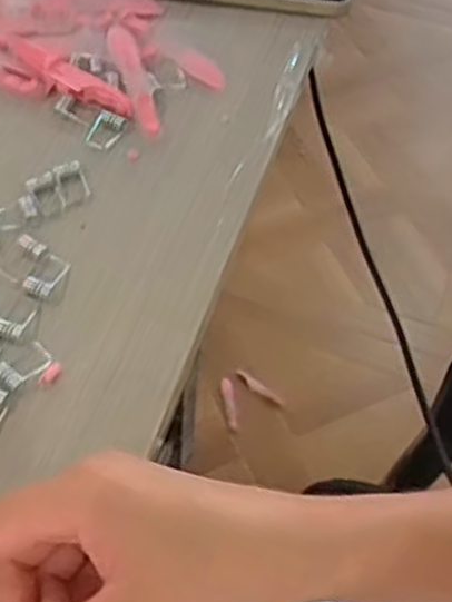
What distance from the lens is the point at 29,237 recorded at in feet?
1.272

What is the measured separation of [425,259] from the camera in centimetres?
130.2

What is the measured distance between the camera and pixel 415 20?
5.346 feet

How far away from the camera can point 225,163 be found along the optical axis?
0.420 m

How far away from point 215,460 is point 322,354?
0.768ft

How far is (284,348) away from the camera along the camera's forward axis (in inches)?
48.97

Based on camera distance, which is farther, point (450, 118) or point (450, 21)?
point (450, 21)

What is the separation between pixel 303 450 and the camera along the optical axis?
1141 mm

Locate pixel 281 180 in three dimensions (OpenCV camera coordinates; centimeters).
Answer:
(8.3, -18.3, 129.0)

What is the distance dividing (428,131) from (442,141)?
0.029 metres

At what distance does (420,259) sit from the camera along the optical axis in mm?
1298

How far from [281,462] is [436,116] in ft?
2.211

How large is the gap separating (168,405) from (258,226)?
0.938m

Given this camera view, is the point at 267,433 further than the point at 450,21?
No

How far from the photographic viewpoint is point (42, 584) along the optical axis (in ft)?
0.967

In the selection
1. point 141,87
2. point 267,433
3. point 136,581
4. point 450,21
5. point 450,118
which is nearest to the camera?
point 136,581

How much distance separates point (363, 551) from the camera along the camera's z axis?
0.285 meters

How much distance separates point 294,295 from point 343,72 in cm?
47.2

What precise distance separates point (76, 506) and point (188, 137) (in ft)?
0.719

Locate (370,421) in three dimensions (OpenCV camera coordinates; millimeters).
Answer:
(199, 166, 1188)

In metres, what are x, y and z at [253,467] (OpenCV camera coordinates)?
(0.035, 0.219, 1.122)

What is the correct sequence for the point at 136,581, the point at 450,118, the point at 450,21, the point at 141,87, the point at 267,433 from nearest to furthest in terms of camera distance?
the point at 136,581, the point at 141,87, the point at 267,433, the point at 450,118, the point at 450,21

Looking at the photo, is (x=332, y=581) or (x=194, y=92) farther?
(x=194, y=92)
